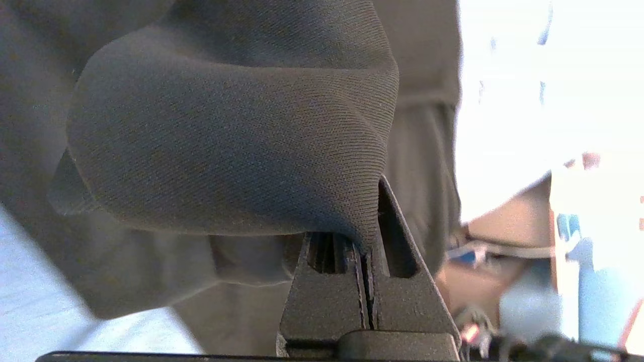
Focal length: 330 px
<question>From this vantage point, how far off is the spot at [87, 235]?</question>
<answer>Approx. 25.1 centimetres.</answer>
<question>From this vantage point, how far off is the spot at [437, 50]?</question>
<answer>Approx. 43.7 centimetres.</answer>
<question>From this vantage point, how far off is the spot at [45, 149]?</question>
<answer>Approx. 23.6 centimetres.</answer>
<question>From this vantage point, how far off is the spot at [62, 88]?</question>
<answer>Approx. 23.7 centimetres.</answer>
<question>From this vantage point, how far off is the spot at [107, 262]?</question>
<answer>Approx. 25.9 centimetres.</answer>
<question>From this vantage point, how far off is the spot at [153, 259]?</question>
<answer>Approx. 26.5 centimetres.</answer>
